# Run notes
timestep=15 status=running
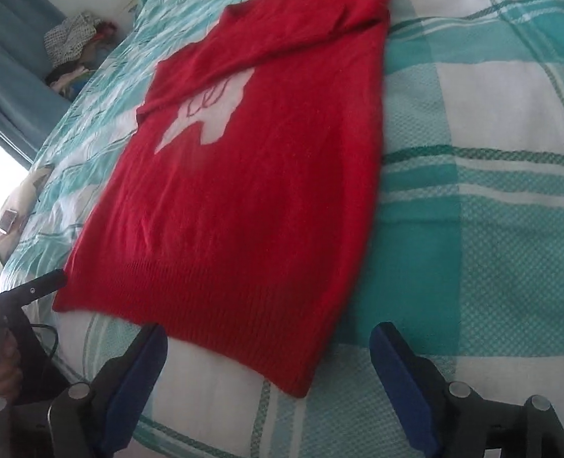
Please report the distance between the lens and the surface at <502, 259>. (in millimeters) 99
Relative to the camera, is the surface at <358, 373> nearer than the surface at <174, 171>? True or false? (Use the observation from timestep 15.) true
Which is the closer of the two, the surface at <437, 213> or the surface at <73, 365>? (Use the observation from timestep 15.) surface at <437, 213>
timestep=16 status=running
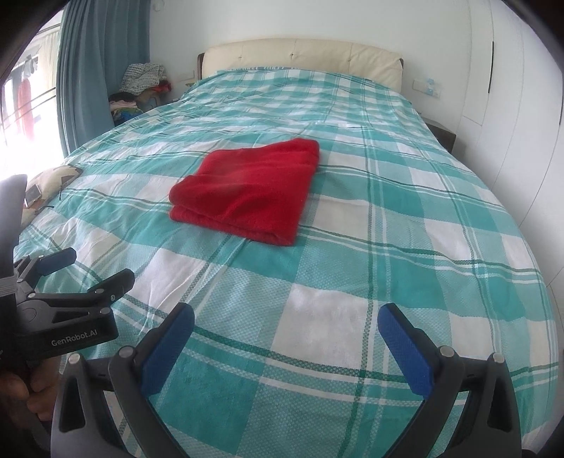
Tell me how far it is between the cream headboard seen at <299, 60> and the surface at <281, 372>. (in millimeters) 1724
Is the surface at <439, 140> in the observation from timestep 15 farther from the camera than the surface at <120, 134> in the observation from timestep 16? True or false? false
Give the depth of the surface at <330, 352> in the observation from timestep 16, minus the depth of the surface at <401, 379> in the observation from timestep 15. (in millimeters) 78
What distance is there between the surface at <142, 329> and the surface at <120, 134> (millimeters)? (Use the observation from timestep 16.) 987
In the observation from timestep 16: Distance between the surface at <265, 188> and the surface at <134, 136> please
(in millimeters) 785
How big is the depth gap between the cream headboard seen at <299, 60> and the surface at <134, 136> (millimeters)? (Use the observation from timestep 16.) 503
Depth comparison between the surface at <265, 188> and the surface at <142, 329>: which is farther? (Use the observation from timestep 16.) surface at <265, 188>
